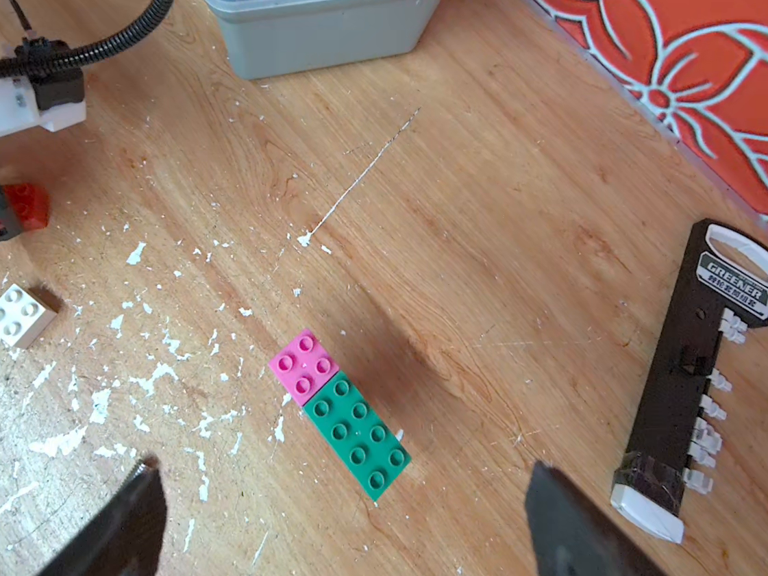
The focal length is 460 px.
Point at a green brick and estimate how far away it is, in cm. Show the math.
Position in the image: (340, 413)
Opposite edges: (336, 453), (380, 418)
Size in pixels = √((380 − 336)² + (453 − 418)²) = 56 px
Actual size ≈ 3.2 cm
Depth = focal length × actual size / size in pixels = 460 × 3.2 / 56 = 26.3 cm
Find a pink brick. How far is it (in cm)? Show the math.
Position in the image: (303, 365)
Opposite edges: (285, 347), (321, 386)
Size in pixels = √((321 − 285)² + (386 − 347)²) = 53 px
Actual size ≈ 3.1 cm
Depth = focal length × actual size / size in pixels = 460 × 3.1 / 53 = 26.9 cm
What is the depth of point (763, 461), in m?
0.39
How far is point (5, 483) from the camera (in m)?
0.32
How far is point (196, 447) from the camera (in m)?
0.34
